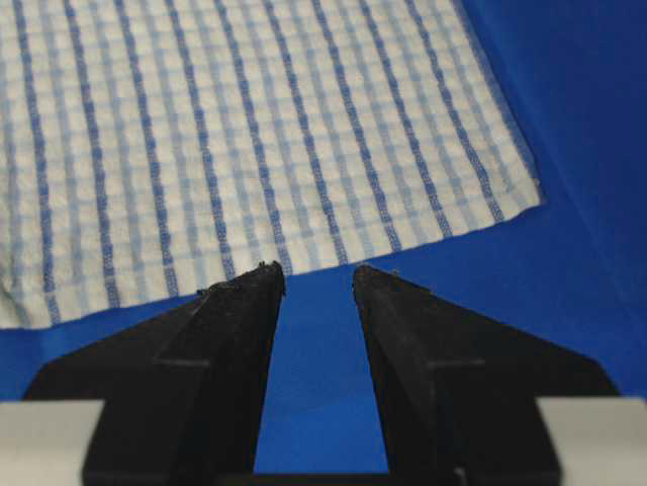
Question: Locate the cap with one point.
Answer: I can't spot any cap.

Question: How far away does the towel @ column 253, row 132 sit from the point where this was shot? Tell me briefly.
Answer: The camera is 0.340 m from the towel @ column 253, row 132.

